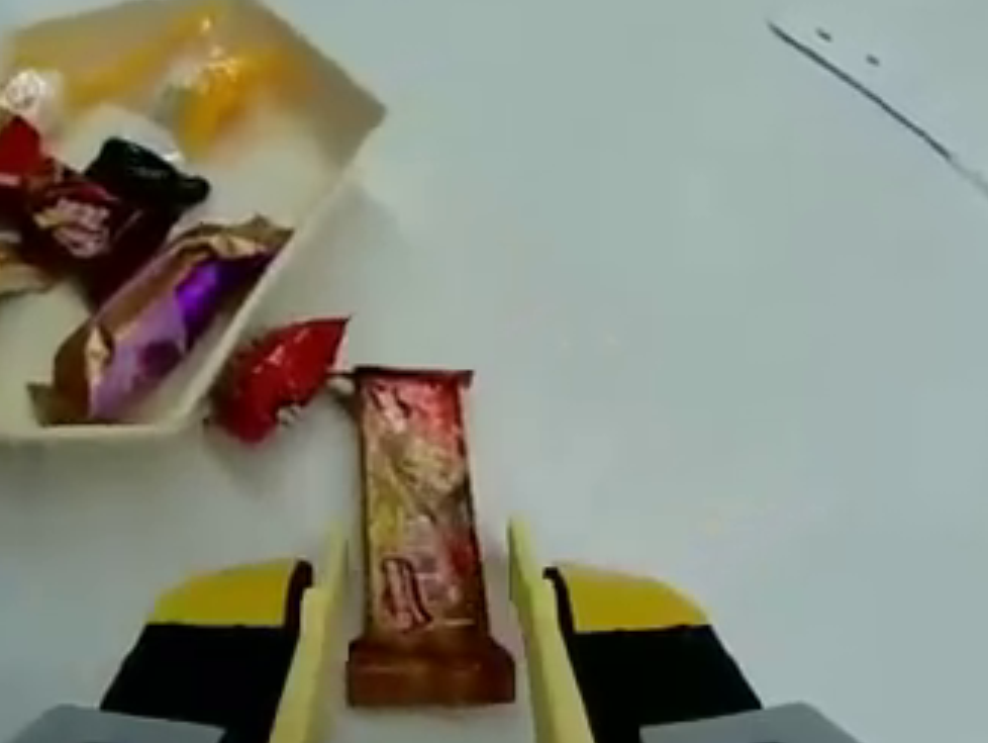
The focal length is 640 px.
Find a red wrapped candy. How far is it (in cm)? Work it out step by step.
Pixel: (274, 371)
Edge pixels: (221, 427), (332, 316)
Span in the image = sqrt((332 - 221)^2 + (427 - 316)^2) = 157 px
True span ≈ 4.1 cm
Distance = focal length * true span / span in the image = 640 * 4.1 / 157 = 16.7 cm
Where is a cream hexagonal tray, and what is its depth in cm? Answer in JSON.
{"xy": [322, 101], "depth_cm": 21.0}
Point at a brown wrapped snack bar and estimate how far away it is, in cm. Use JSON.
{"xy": [422, 526], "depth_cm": 14.4}
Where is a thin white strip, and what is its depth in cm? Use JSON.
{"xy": [962, 174], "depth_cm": 24.7}
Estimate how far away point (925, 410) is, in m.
0.168
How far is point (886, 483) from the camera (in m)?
0.153
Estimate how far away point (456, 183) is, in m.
0.219
